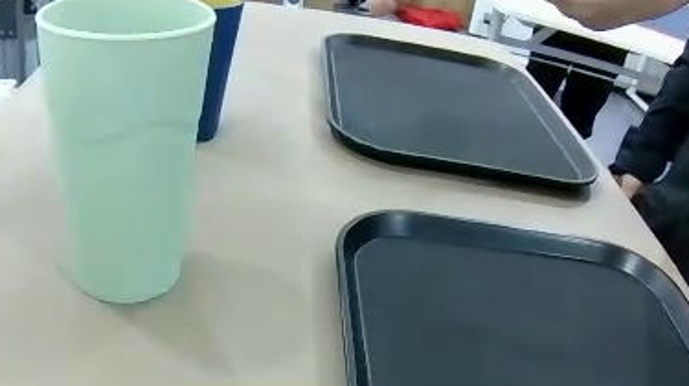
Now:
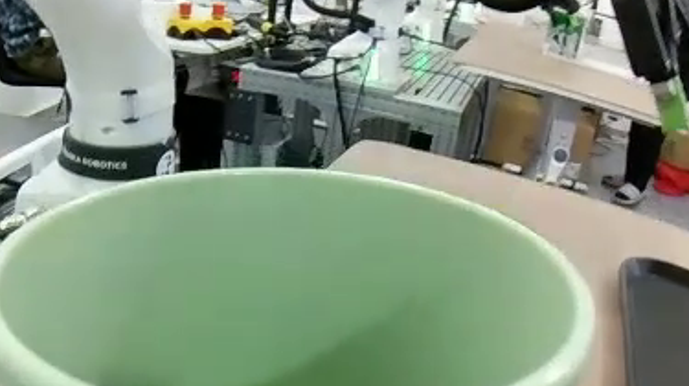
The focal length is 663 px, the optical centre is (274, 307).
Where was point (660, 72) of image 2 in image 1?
out of view
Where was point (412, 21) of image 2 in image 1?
out of view
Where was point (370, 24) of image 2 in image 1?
out of view
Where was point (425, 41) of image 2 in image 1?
out of view
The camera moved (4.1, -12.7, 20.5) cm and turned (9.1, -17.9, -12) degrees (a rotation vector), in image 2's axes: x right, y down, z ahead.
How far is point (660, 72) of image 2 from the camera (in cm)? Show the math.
Match in image 1: out of view, so can't triangulate
Depth ≈ 36.8 cm
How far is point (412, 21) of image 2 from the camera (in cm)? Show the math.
Match in image 1: out of view, so can't triangulate
Depth ≈ 227.2 cm
